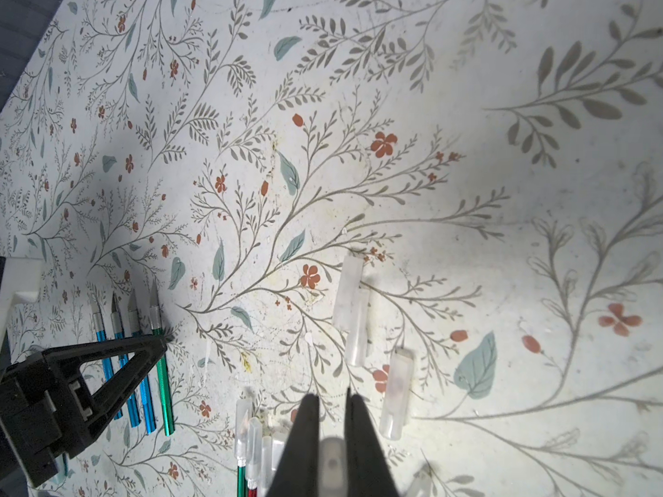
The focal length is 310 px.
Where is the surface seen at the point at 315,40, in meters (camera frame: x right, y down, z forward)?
(-0.010, -0.122, 0.189)

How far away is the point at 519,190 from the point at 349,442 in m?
0.12

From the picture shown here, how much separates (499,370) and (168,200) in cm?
28.3

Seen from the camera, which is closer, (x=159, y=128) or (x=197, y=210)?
(x=197, y=210)

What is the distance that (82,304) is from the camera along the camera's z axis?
0.40m

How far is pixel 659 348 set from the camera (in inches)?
4.62

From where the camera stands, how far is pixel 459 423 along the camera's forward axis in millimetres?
159

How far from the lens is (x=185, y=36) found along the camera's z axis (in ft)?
0.84

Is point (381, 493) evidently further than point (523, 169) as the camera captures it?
No

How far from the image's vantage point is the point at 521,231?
5.45 inches

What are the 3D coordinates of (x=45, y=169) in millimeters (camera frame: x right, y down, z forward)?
(-403, -104, 437)

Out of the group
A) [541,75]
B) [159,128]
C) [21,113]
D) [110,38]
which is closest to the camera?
[541,75]

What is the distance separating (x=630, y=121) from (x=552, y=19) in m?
0.05

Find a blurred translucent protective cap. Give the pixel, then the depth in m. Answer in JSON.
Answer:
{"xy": [332, 467], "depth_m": 0.073}

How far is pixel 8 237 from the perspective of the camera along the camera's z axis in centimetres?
54.6

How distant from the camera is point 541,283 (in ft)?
0.45

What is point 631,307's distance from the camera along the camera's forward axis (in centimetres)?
12.0
